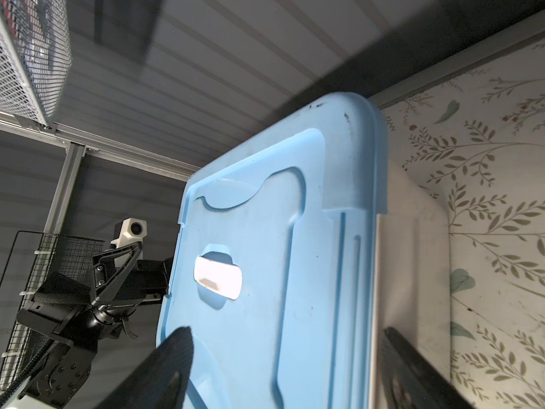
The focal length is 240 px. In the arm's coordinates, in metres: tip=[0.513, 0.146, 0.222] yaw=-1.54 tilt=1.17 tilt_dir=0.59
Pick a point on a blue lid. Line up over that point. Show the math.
Blue lid: pixel (280, 207)
Spot straight below the gripper: (331, 337)
Gap right in the picture: about -0.036 m
Gap up in the picture: about 0.073 m
Picture right, in the arm's axes = (cos(yaw), sin(yaw)) = (cos(-1.54), sin(-1.54)) = (0.031, -1.000)
Picture up, in the arm's axes = (-sin(yaw), cos(yaw)) = (1.000, 0.031)
Move = gap right * picture right + gap up * picture up = -0.036 * (0.031, -1.000) + 0.073 * (1.000, 0.031) = (0.072, 0.038) m
New position = tip + move = (0.513, 0.146) + (0.072, 0.038) = (0.585, 0.184) m
Distance to move = sqrt(0.072^2 + 0.038^2) = 0.081 m
Already lined up (within 0.02 m)? 0.081 >= 0.02, so no
